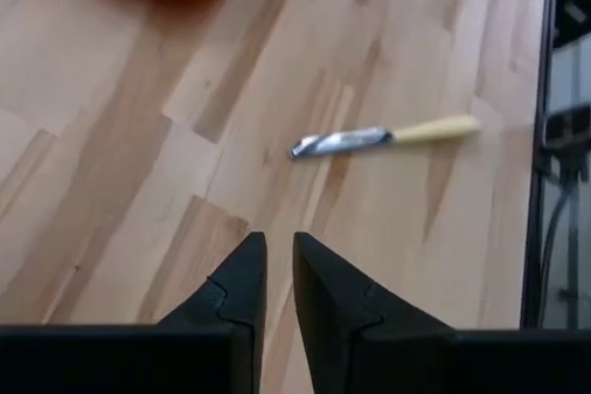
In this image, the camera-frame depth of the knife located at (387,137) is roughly three hundred twenty-five millimetres.
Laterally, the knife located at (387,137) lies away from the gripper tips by one hundred eight millimetres right.
